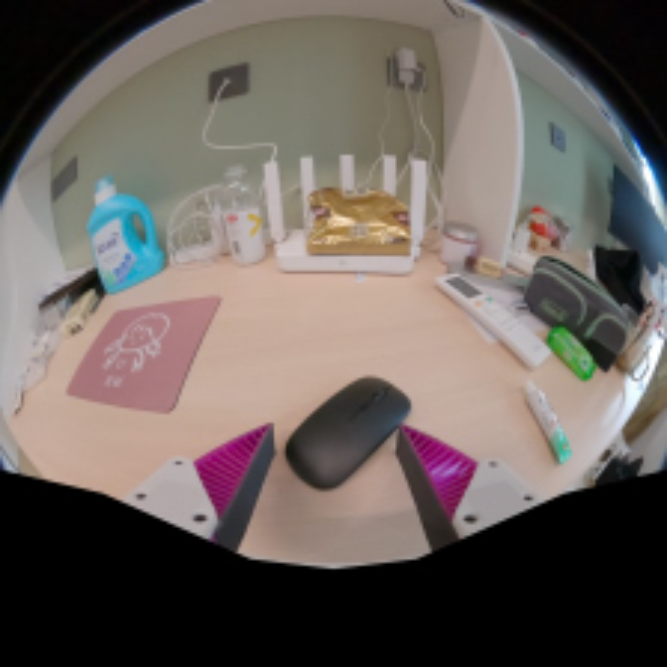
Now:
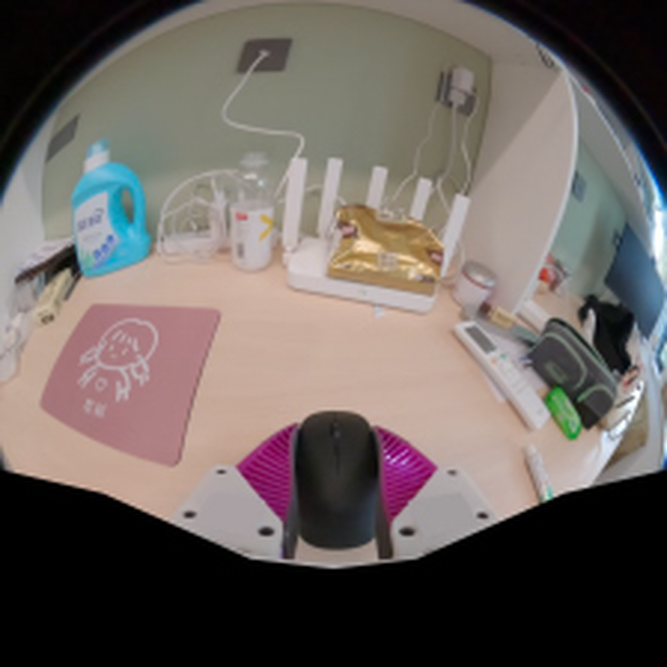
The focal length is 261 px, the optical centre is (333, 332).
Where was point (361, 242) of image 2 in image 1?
[334, 219]
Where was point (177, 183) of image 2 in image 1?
[179, 203]
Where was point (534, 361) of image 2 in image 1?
[529, 304]
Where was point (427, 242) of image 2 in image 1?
[391, 207]
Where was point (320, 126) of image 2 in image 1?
[290, 133]
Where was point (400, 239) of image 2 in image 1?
[368, 210]
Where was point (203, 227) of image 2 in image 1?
[208, 238]
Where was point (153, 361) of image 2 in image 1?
[164, 340]
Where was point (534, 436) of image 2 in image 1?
[535, 375]
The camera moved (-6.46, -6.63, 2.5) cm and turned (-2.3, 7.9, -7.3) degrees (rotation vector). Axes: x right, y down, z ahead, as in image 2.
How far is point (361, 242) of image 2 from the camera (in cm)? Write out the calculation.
In image 1: (334, 219)
Lens distortion: too large to triangulate
Depth by eye ≈ 33.6 cm
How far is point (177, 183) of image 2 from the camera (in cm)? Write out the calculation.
In image 1: (179, 203)
Lens distortion: too large to triangulate
Depth by eye ≈ 37.3 cm
